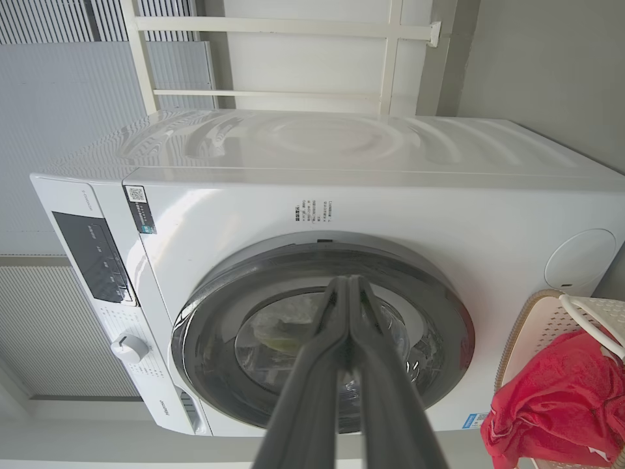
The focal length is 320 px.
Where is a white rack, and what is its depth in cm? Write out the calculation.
Pixel: (395, 31)
Opposite edges: (133, 57), (396, 57)
Size in the image = 396 - 133 = 263 px
Physical size ~ 70.3 cm
Distance from the camera = focal length * physical size / size in the image = 320 * 70.3 / 263 = 85.5 cm
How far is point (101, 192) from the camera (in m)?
0.355
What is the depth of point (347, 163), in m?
0.402
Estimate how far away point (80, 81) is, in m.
0.888
